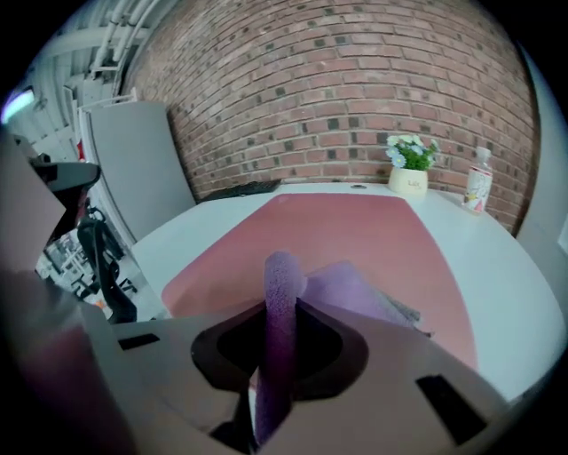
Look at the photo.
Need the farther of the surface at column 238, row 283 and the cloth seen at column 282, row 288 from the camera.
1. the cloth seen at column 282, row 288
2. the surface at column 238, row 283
2
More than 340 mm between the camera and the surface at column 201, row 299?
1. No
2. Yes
1
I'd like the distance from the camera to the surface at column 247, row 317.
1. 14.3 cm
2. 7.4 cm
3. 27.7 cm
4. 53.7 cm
2
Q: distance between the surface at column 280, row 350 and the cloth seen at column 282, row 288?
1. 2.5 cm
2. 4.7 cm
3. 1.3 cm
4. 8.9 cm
2
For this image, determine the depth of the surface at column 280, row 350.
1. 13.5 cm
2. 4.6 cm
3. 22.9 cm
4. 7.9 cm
4
